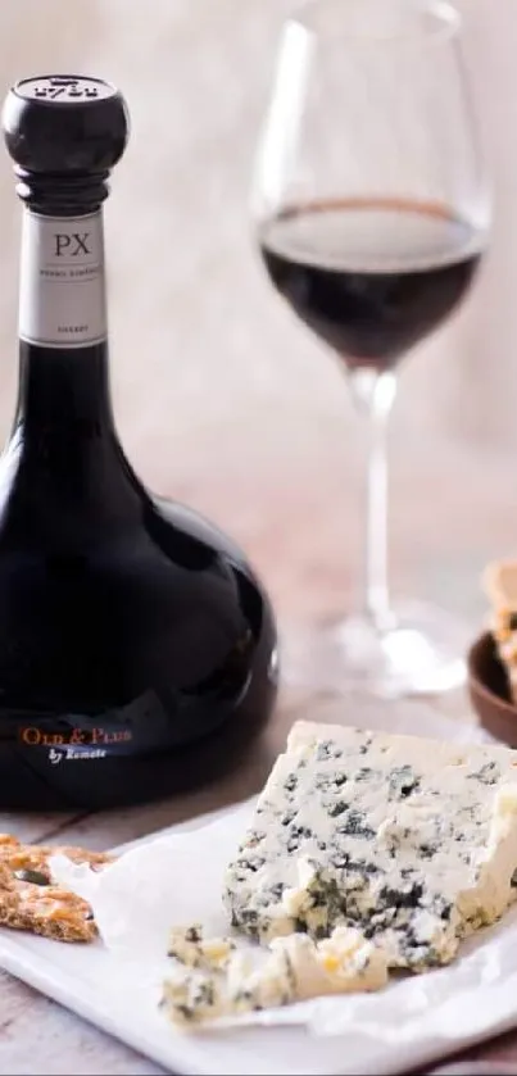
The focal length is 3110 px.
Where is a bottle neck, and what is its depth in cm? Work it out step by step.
Pixel: (63, 326)
Edges: (60, 216), (71, 434)
Size in the image = sqrt((71 - 60)**2 + (434 - 216)**2) = 218 px
Real size ~ 6.3 cm
Depth = focal length * real size / size in the image = 3110 * 6.3 / 218 = 89.9 cm
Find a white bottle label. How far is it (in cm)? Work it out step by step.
Pixel: (62, 281)
Edges: (62, 217), (63, 346)
Size in the image = sqrt((63 - 62)**2 + (346 - 217)**2) = 129 px
Real size ~ 3.7 cm
Depth = focal length * real size / size in the image = 3110 * 3.7 / 129 = 89.2 cm
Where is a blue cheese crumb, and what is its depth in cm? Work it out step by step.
Pixel: (270, 976)
Edges: (162, 999), (382, 956)
Size in the image = sqrt((382 - 162)**2 + (999 - 956)**2) = 224 px
Real size ~ 5.9 cm
Depth = focal length * real size / size in the image = 3110 * 5.9 / 224 = 81.9 cm
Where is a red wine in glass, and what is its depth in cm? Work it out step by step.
Pixel: (370, 273)
Edges: (267, 266), (472, 276)
Size in the image = sqrt((472 - 267)**2 + (276 - 266)**2) = 205 px
Real size ~ 6.9 cm
Depth = focal length * real size / size in the image = 3110 * 6.9 / 205 = 104.7 cm
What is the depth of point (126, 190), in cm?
132.8
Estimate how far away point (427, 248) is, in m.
1.058
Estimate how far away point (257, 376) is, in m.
1.426
